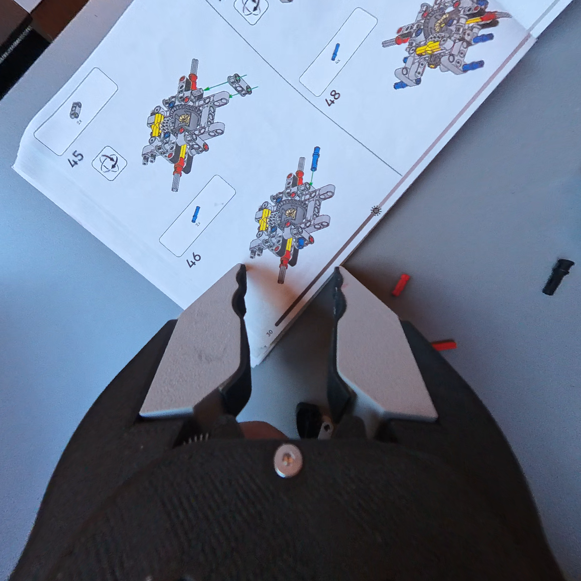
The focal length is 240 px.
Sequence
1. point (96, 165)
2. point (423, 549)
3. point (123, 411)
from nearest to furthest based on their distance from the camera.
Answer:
1. point (423, 549)
2. point (123, 411)
3. point (96, 165)

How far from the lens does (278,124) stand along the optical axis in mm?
151

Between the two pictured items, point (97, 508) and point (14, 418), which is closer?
point (97, 508)

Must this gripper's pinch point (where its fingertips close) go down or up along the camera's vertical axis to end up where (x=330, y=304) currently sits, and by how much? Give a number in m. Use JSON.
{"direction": "down", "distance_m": 0.024}

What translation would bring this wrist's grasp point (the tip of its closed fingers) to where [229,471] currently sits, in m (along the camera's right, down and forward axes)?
(-0.012, 0.051, -0.104)

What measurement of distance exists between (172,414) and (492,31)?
26.1 centimetres

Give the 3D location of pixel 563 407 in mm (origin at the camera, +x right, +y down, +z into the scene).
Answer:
(184, 79, 165)

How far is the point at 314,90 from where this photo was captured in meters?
0.150

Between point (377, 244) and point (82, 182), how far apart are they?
0.613ft

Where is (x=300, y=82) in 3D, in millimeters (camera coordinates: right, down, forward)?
(6, -128, 150)

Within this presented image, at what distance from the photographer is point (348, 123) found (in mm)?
151

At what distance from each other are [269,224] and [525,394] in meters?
0.204

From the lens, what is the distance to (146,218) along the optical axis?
150 mm

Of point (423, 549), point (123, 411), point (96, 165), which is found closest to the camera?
point (423, 549)

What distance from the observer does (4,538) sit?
14.8cm

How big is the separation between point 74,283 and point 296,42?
0.657ft

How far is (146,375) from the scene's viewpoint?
7.1cm

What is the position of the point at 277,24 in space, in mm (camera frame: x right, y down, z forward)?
(-8, -161, 148)

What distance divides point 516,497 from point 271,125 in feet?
0.606

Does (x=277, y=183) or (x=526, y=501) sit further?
(x=277, y=183)

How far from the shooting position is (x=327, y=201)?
153 millimetres

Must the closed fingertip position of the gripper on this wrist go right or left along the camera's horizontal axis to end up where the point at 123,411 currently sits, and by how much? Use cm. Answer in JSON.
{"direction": "left", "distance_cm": 4.2}

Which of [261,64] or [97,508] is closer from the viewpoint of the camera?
[97,508]

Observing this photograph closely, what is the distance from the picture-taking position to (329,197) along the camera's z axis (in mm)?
153

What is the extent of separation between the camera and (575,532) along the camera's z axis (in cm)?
16.5

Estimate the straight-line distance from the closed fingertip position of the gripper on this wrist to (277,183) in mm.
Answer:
52

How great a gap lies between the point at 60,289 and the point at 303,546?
0.185 meters
